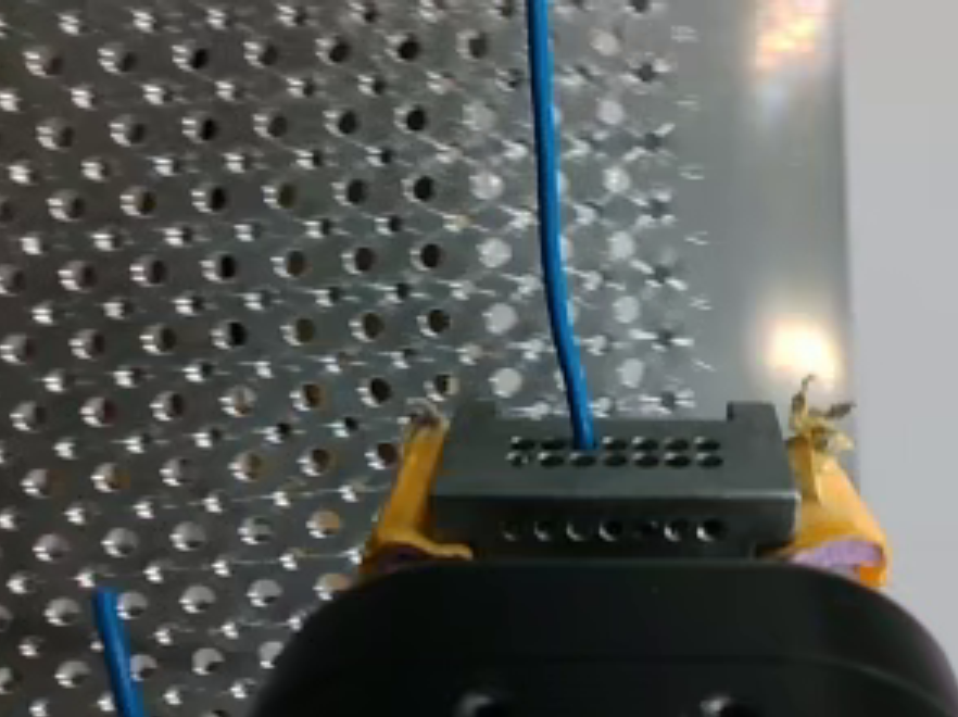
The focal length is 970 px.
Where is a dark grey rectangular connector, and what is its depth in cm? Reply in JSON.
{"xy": [682, 487], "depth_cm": 11.8}
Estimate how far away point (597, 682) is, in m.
0.075
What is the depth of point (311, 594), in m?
0.306
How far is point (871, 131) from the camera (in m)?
0.316
